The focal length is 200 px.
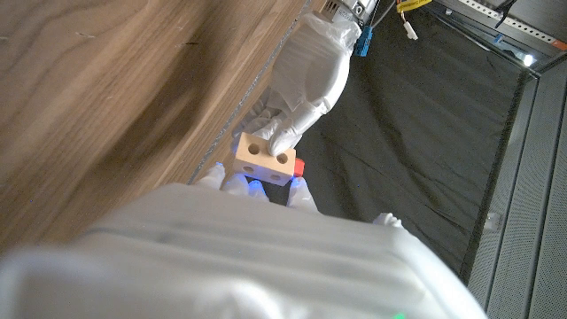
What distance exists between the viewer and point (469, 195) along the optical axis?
708 mm

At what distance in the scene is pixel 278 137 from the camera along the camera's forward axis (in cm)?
19.9

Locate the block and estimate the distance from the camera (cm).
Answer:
(264, 157), 20.2 cm

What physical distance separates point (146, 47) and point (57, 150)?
12.3 cm

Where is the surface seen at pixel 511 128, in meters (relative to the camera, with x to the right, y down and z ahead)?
(0.883, -0.135, 0.773)

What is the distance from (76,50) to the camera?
0.161m

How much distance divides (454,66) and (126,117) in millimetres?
1126

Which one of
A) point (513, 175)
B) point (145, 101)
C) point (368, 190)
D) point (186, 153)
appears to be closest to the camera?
point (145, 101)

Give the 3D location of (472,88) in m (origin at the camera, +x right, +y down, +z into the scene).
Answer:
(0.763, -0.296, 0.806)

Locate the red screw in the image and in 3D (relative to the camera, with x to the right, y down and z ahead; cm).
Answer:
[298,167], at (1.3, 0.1, 22.0)

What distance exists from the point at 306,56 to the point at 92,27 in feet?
0.638

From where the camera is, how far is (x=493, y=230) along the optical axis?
1.243 m

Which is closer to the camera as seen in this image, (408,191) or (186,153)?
(186,153)

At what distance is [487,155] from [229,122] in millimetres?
941

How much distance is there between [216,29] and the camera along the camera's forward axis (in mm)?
284

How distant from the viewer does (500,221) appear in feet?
4.122

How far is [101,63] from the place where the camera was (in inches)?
7.07

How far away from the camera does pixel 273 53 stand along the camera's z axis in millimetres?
483

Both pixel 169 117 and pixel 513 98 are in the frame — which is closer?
pixel 169 117
